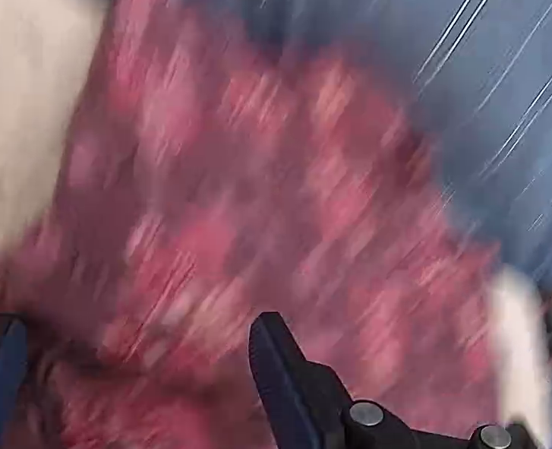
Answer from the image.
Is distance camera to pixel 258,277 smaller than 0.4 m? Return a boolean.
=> true
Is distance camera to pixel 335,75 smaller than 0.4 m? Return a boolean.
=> true
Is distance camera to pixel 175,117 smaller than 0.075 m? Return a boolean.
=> false
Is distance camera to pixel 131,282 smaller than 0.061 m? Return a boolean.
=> false
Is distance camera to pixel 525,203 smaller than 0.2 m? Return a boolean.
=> false
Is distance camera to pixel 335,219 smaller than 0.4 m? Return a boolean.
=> true
